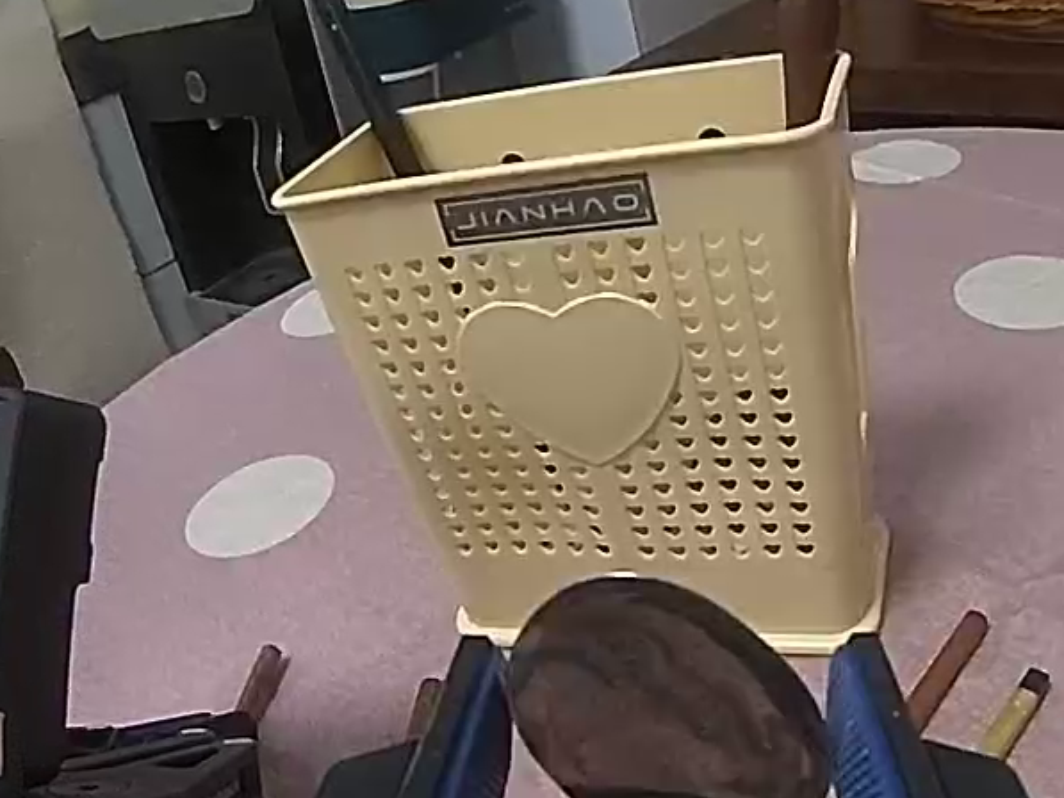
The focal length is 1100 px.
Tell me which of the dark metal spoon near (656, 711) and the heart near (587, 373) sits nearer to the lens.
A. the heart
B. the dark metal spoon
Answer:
B.
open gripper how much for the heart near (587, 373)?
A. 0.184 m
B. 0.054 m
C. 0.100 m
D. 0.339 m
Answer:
B.
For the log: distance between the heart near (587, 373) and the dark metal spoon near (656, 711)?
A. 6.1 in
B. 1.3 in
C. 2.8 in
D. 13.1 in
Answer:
A.
